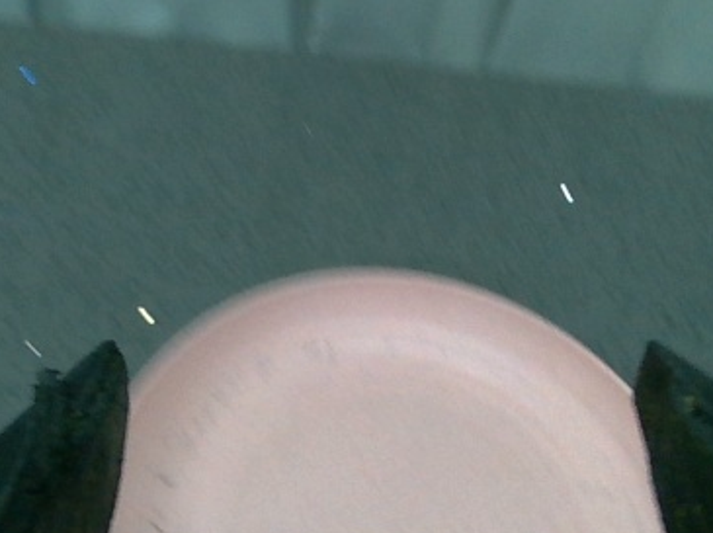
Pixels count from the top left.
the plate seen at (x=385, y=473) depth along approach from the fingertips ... 0.146m
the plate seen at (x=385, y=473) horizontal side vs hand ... right
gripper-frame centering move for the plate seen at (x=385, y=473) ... right: 0.025m, then down: 0.180m
